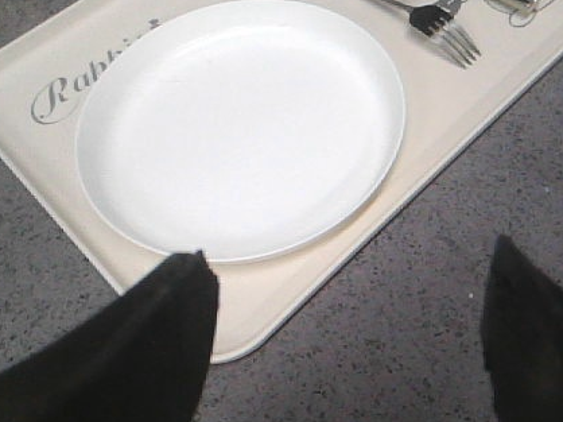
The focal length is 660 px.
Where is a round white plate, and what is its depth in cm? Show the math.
Position in the image: (245, 124)
Edge pixels: (77, 130), (402, 130)
Span in pixels = 402 − 77 = 325 px
Physical span ≈ 18.2 cm
Distance = focal length × physical span ÷ span in pixels = 660 × 18.2 ÷ 325 = 37.0 cm
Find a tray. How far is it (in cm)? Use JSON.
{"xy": [20, 97], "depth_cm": 41.3}
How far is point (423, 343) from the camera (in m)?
0.309
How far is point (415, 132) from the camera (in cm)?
37.7
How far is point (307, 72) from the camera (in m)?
0.404
